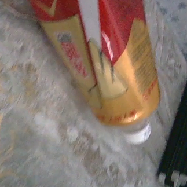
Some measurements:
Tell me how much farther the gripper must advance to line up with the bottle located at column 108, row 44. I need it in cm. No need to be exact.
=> 8
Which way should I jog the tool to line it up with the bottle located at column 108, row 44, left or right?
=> right
